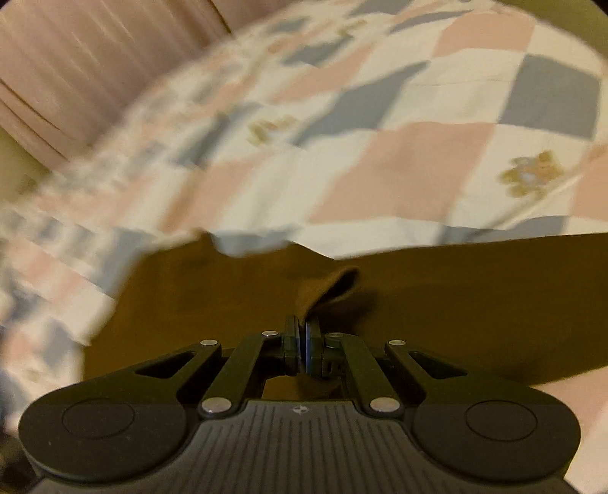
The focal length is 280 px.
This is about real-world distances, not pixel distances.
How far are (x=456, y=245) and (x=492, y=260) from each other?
33 mm

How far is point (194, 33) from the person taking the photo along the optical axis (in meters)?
1.027

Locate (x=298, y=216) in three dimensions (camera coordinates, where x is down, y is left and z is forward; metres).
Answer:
(-0.046, 0.006, 0.295)

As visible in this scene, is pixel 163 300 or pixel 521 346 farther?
pixel 163 300

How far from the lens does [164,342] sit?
0.285m

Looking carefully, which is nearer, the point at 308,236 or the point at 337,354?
the point at 337,354

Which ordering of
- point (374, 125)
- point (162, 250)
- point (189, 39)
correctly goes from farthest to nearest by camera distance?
point (189, 39) > point (162, 250) > point (374, 125)

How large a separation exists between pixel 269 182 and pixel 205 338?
7.72 inches

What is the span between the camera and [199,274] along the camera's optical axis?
0.309 m

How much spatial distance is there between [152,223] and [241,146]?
185 millimetres

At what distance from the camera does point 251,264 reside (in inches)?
11.02

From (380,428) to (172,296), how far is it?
310mm

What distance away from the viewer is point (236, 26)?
3.432ft

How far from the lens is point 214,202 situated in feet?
1.206

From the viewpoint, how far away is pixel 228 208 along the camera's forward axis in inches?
13.75

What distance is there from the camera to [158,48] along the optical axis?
3.401ft

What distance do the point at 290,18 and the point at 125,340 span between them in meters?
0.906

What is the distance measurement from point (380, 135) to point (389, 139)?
0.043ft

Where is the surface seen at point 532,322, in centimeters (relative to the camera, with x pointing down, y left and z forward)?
(4.5, -16.6, 15.4)

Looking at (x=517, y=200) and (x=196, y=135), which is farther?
(x=196, y=135)

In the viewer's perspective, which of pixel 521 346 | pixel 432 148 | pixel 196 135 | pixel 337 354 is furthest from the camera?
pixel 196 135

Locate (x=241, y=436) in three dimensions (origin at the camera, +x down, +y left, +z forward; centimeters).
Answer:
(3.5, 1.2, 4.7)

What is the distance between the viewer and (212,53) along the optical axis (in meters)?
0.695
